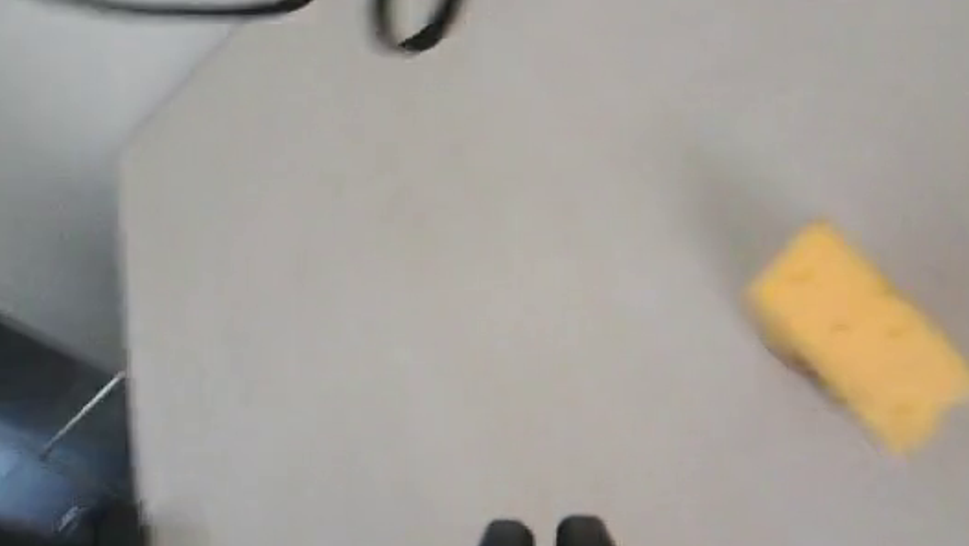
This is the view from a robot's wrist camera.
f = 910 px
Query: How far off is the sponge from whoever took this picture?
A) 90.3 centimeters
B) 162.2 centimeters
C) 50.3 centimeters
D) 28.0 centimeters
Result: D
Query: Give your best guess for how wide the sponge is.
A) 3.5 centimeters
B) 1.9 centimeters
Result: A
